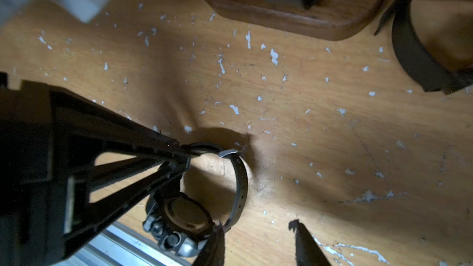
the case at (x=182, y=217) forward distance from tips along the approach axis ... 0.030 m.
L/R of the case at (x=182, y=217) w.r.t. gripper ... Left.
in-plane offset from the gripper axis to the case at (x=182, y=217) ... Left 0.056 m and down 0.025 m.
